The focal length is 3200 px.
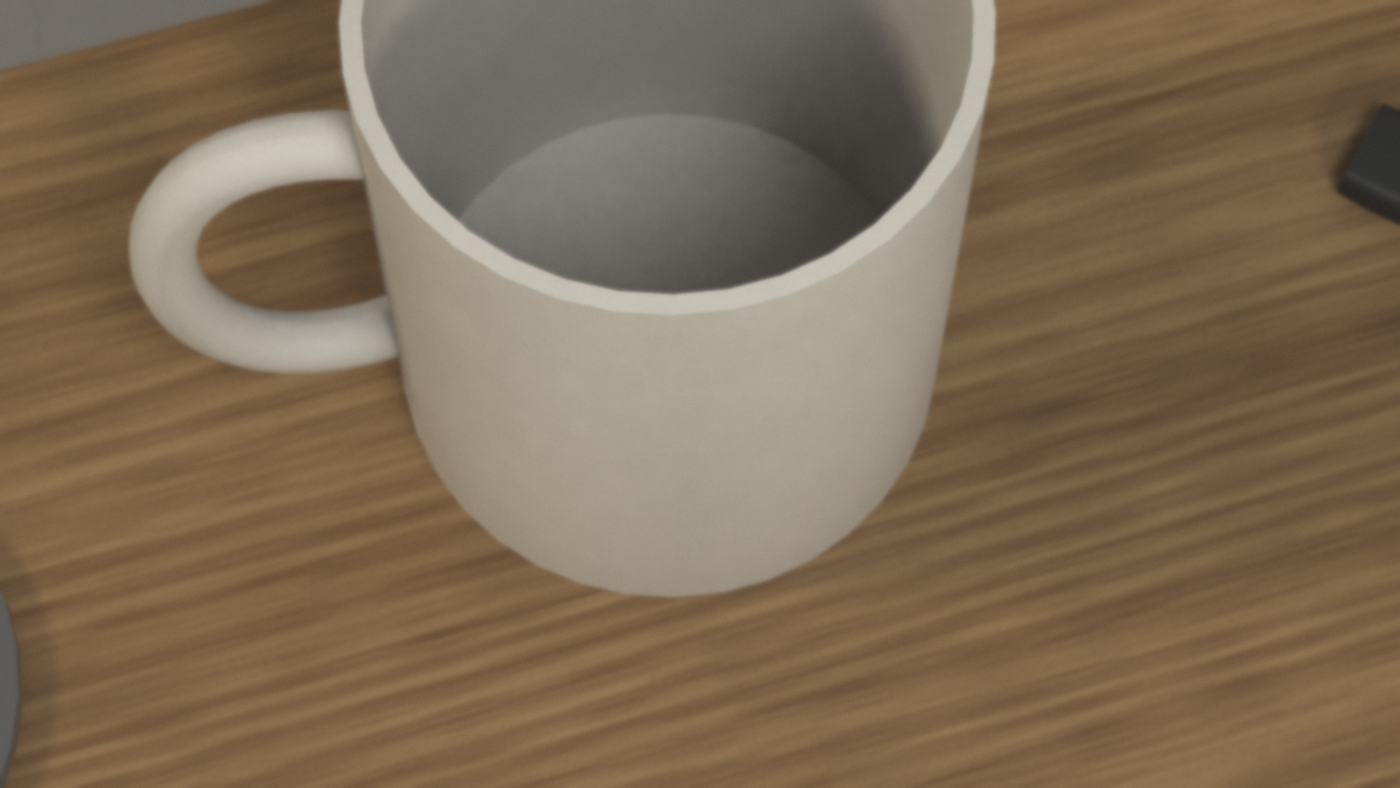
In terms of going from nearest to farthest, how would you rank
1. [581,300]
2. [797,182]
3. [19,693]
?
[581,300], [19,693], [797,182]

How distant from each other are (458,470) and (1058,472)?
101mm

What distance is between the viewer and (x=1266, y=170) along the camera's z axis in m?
0.56

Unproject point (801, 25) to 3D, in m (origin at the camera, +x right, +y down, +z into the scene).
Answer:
(0.016, -0.059, 0.516)

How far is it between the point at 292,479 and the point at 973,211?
12.6 cm

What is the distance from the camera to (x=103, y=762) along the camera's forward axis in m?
0.51

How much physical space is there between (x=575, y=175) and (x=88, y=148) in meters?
0.09

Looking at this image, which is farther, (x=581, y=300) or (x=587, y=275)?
(x=587, y=275)

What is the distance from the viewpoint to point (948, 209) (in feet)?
1.46

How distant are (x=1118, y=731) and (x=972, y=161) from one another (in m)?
0.11

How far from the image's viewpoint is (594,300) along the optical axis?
424 mm

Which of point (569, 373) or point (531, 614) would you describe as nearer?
point (569, 373)

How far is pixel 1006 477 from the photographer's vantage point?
1.750 feet

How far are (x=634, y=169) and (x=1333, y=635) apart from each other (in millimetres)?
142

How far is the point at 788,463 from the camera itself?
1.580 feet

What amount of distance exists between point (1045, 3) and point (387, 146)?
175 millimetres

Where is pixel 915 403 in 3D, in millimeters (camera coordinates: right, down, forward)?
(34, 2, 508)

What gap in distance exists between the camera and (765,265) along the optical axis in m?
0.54

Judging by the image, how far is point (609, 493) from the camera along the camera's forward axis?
48.5 centimetres

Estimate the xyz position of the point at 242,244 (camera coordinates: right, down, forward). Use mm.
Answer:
(-79, -26, 550)

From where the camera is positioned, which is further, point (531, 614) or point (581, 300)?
point (531, 614)

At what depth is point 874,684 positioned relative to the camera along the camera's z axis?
51.9 cm

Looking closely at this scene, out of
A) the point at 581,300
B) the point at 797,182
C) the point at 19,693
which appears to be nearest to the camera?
the point at 581,300
